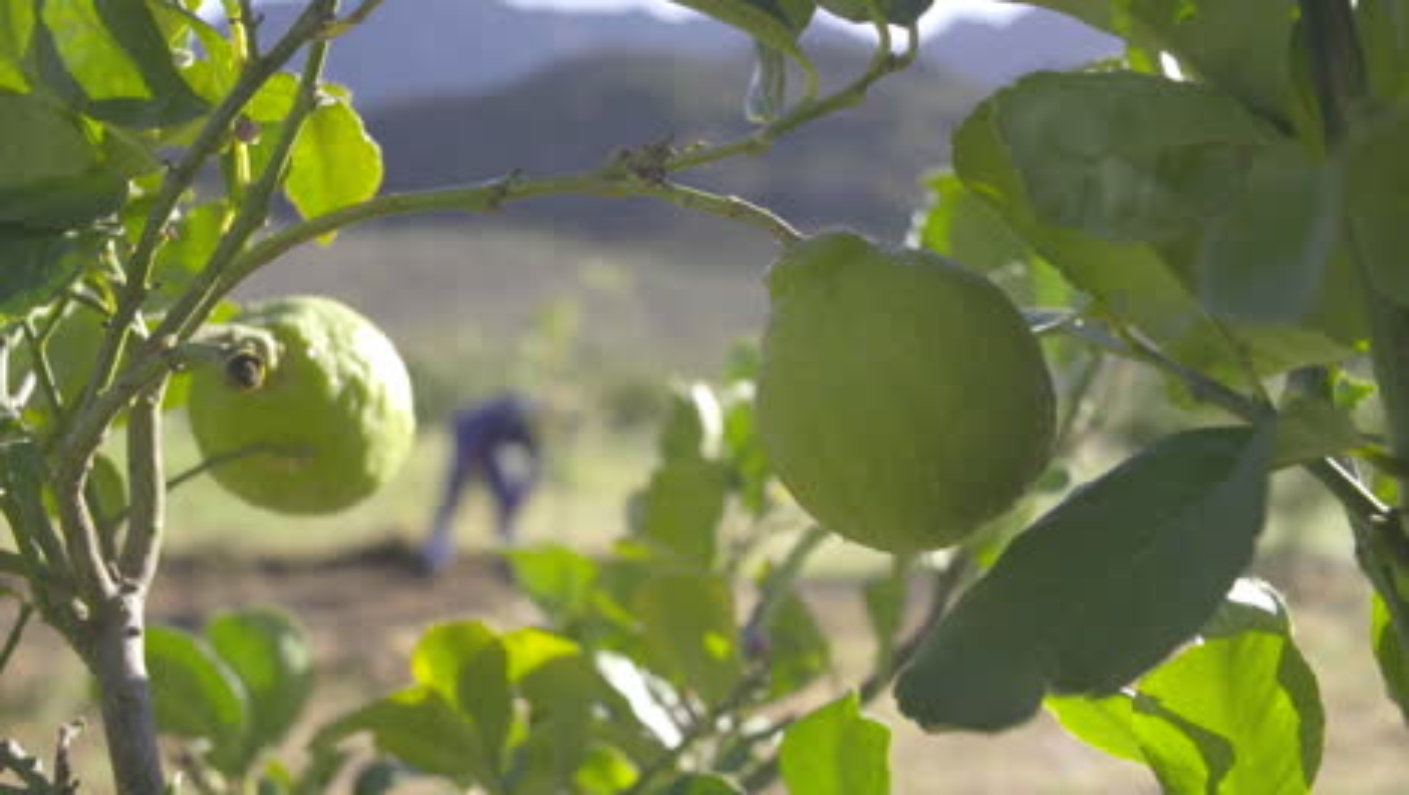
Do you know how wide the green lemon at (898, 392) is in inches? -> 2.9
Compute the real length of the sunlit leaf at (1097, 585). (Unit: inches) -> 3.9
Quick one: depth of the green lemon at (898, 392) in inches? -> 24.7
